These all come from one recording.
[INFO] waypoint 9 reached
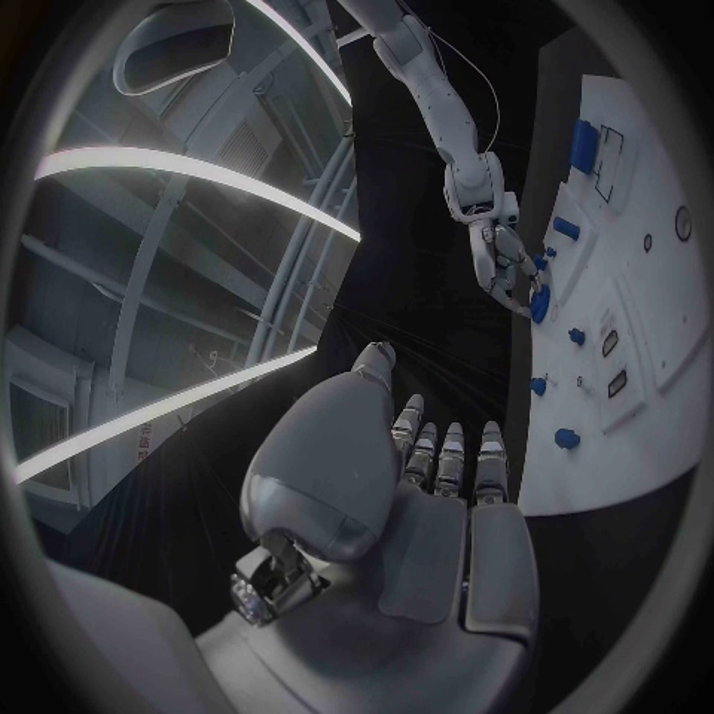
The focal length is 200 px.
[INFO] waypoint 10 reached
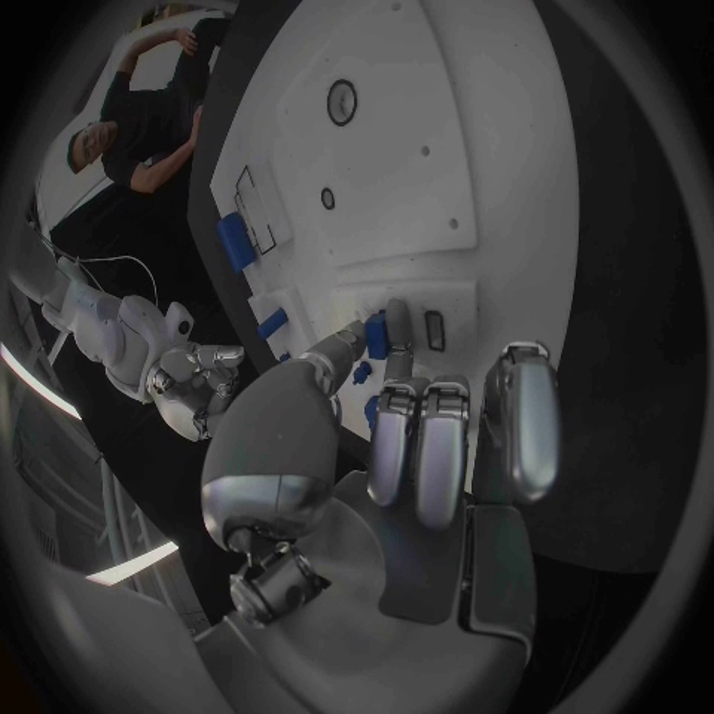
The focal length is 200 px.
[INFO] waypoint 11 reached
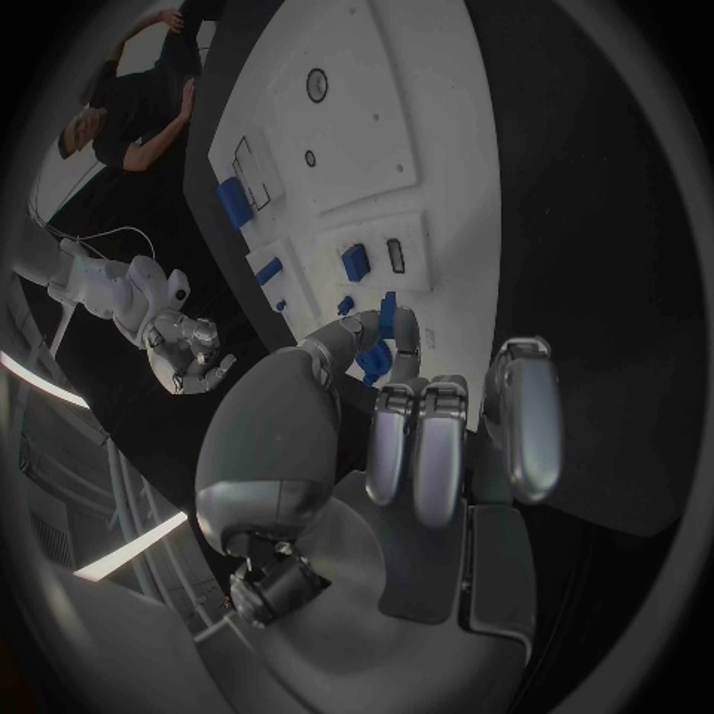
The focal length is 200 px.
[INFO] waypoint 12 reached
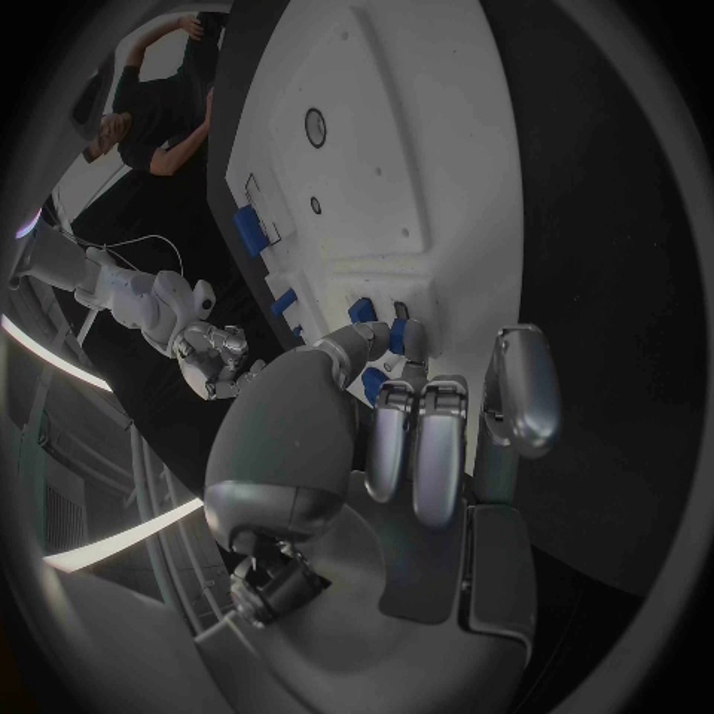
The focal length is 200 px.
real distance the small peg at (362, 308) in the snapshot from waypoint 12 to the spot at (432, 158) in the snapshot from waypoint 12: 0.10 m
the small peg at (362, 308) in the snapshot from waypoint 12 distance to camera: 0.15 m
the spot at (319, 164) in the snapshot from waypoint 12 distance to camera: 0.11 m
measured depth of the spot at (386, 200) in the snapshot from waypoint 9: 1.32 m
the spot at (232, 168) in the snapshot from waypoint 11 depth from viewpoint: 0.20 m
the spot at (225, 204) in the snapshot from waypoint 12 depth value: 0.34 m
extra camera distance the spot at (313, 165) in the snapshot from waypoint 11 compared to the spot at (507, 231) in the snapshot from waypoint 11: 0.04 m
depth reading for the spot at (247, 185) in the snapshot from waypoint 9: 1.22 m
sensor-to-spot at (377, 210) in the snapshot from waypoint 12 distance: 0.10 m
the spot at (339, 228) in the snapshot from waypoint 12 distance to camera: 0.13 m
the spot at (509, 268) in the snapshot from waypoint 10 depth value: 0.08 m
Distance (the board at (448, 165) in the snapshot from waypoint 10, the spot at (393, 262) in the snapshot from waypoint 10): 0.06 m
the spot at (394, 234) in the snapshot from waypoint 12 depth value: 0.10 m
